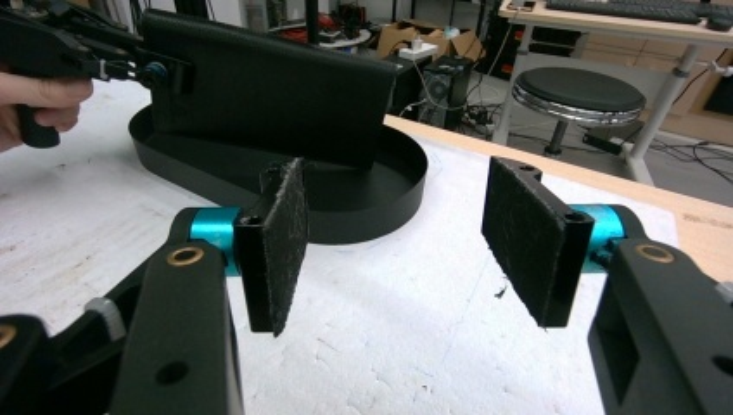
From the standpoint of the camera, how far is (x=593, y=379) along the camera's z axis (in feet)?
0.64

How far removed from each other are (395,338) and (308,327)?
0.05 m

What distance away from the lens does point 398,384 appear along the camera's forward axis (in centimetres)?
18.9

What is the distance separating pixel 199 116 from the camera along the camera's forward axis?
30.6 cm

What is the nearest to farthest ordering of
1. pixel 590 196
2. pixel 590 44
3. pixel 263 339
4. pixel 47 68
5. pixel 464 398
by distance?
1. pixel 464 398
2. pixel 263 339
3. pixel 47 68
4. pixel 590 196
5. pixel 590 44

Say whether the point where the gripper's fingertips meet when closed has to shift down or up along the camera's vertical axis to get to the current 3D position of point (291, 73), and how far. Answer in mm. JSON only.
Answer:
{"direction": "up", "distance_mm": 108}

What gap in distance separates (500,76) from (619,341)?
2858mm

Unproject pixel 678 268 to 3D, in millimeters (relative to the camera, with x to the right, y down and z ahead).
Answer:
(54, 11, 65)

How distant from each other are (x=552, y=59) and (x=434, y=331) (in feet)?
5.45

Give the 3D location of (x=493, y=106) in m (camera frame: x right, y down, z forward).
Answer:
(0.720, -0.570, 2.125)

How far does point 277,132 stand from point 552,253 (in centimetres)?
27.3

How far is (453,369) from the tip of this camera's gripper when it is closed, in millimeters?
122

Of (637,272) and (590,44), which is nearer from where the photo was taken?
(637,272)

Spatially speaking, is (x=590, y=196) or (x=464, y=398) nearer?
(x=464, y=398)

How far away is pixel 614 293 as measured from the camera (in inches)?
2.68

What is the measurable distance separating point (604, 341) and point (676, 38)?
1.39 metres

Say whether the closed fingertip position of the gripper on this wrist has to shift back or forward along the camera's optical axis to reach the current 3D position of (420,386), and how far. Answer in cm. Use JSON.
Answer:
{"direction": "forward", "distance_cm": 7.6}

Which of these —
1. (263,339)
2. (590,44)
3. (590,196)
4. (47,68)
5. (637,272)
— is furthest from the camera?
(590,44)

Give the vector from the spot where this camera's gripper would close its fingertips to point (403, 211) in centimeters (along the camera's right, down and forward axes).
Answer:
(1.9, -0.3, 16.9)

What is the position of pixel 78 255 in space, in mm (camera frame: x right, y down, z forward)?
(-194, 33, 252)

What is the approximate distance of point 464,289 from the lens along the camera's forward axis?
0.794 ft

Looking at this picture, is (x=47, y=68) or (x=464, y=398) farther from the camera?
(x=47, y=68)

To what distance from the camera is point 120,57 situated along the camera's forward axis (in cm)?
26.2

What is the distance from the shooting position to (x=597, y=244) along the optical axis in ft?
0.26

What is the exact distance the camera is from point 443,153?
1.275 feet

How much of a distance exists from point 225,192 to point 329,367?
0.516ft

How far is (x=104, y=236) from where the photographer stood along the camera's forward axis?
26.7 cm
